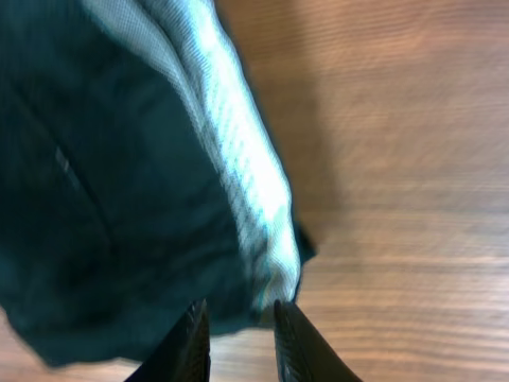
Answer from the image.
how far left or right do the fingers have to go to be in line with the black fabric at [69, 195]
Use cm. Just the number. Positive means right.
-13.9
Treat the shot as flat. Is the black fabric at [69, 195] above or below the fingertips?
above
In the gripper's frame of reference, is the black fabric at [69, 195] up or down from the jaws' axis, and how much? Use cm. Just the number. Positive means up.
-4.2
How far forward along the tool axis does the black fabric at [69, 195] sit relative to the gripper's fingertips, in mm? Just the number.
164
